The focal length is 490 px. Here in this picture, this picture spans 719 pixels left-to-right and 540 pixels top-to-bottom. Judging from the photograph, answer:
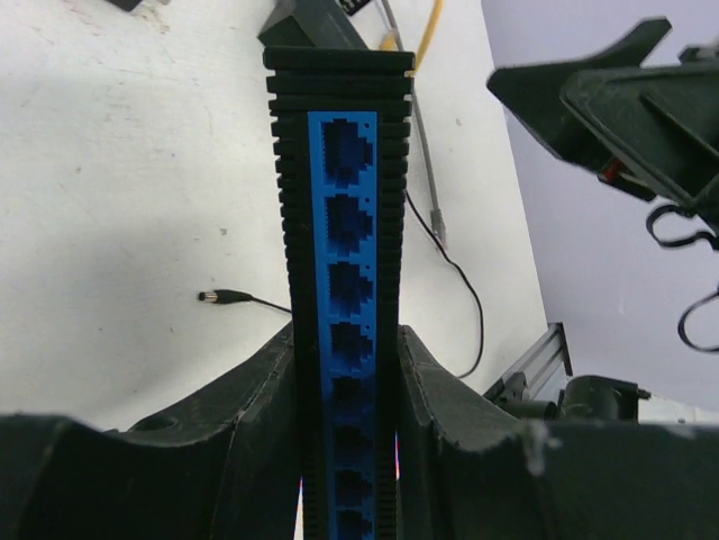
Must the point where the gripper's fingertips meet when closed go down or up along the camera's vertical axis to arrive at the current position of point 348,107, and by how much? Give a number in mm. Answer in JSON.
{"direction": "up", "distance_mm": 51}

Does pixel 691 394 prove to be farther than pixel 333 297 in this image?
Yes

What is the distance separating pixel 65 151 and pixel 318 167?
7.50 inches

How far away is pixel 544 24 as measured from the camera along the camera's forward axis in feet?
2.369

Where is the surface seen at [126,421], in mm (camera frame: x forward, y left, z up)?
(236, 113, -74)

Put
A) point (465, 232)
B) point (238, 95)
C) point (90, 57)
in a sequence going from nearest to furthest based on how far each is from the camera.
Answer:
1. point (90, 57)
2. point (238, 95)
3. point (465, 232)

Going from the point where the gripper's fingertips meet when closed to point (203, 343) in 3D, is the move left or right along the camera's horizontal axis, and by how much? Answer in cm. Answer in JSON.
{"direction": "left", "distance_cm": 8.5}

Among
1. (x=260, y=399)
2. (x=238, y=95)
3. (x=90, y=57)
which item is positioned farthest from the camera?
(x=238, y=95)

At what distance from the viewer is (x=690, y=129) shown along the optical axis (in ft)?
0.705

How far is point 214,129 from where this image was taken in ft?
0.998

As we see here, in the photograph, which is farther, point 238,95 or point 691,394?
point 691,394

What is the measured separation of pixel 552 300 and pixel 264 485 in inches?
31.24

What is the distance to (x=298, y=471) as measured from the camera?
115 mm

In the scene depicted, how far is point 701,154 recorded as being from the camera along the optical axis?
21.9 centimetres

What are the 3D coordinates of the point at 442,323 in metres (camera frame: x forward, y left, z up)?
(0.494, -0.084, -0.054)

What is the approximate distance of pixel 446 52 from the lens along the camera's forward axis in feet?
1.980

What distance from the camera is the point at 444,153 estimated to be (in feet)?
1.830

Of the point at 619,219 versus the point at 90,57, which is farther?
the point at 619,219

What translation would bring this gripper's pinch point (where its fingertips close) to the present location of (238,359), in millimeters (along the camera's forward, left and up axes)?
(144, 70, -35)

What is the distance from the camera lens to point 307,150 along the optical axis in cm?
10.0

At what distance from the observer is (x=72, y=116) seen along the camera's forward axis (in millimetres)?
238

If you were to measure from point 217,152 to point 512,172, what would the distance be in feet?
1.767

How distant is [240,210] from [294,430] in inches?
8.74

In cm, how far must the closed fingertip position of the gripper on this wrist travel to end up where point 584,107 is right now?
14.7

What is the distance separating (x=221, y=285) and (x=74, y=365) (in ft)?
0.300

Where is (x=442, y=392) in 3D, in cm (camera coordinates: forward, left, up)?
(9.0, -1.5, -2.3)

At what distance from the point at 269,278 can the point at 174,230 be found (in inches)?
2.81
